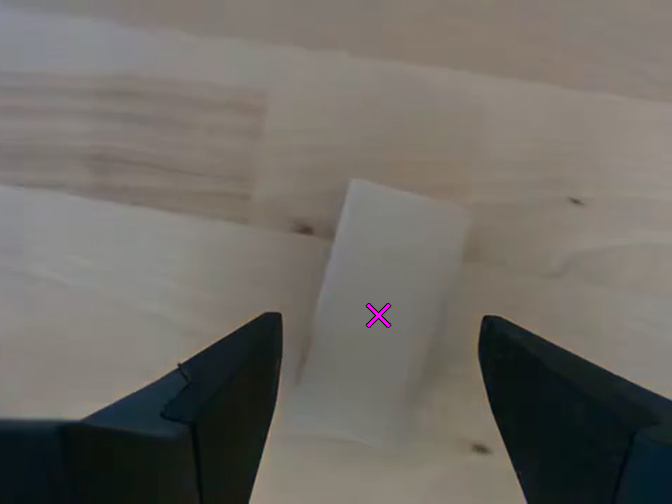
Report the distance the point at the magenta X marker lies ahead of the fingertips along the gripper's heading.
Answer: About 1.9 cm.
